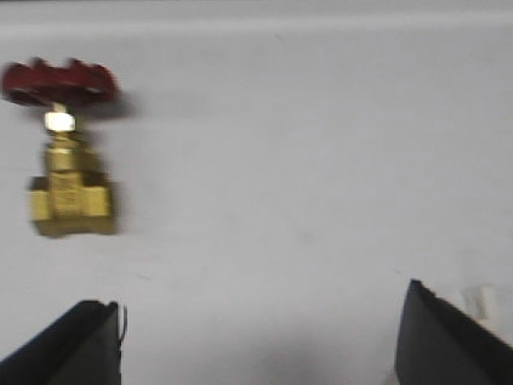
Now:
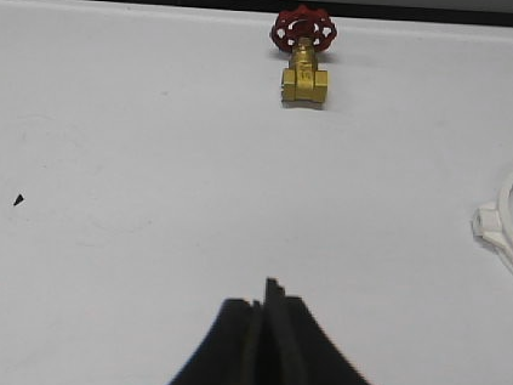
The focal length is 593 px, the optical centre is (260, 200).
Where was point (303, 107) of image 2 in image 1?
[82, 233]
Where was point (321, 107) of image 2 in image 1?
[113, 228]
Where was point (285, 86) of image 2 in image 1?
[37, 222]
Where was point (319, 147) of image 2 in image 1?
hidden
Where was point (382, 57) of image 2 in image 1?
[218, 91]
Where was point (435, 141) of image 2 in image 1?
[296, 274]
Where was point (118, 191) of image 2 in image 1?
out of view
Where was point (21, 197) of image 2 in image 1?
out of view
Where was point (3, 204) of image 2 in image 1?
out of view
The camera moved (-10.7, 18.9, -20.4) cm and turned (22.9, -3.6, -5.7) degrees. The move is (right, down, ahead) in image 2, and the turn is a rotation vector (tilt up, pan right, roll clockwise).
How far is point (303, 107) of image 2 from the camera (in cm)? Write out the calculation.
Match in image 1: (82, 233)
Lens distortion: small
With the camera's turn undone = (82, 233) rotated by (-22.9, 3.6, 5.7) degrees = (91, 468)
Disparity in y = 468 - 107 = 361 px
Pixels from centre = 468 - 200 = 268 px
Depth = (focal length · move down - pixels from centre · move ahead) / disparity = (593 · 18.9 - 268 · (-20.4)) / 361 = (11207.7 - (-5467.2)) / 361 = 16674.9 / 361 = 46.2 cm
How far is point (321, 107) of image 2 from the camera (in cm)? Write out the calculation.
Match in image 1: (113, 228)
Lens distortion: small
With the camera's turn undone = (113, 228) rotated by (-22.9, 3.6, 5.7) degrees = (125, 466)
Disparity in y = 466 - 107 = 359 px
Pixels from centre = 466 - 200 = 266 px
Depth = (focal length · move down - pixels from centre · move ahead) / disparity = (593 · 18.9 - 266 · (-20.4)) / 359 = (11207.7 - (-5426.4)) / 359 = 16634.1 / 359 = 46.3 cm
